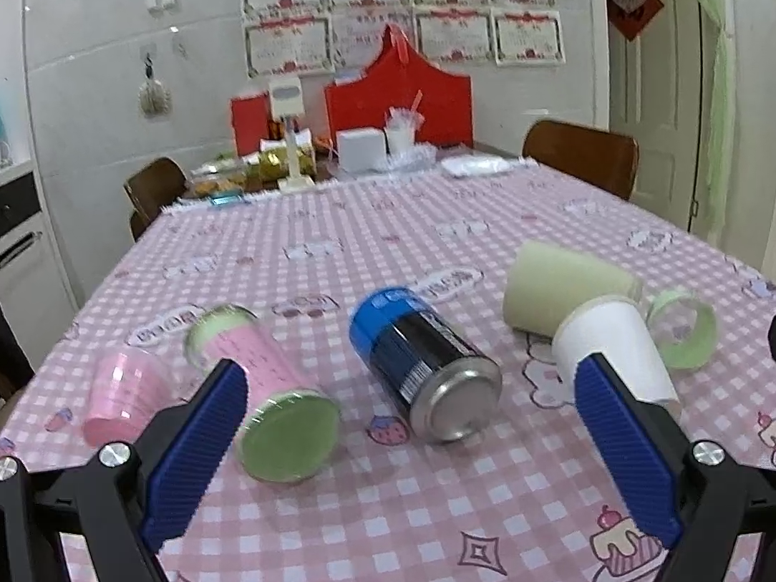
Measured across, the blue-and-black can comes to six centimetres.
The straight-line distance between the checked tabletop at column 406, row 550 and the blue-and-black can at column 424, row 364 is eleven centimetres.
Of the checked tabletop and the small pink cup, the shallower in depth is the checked tabletop.
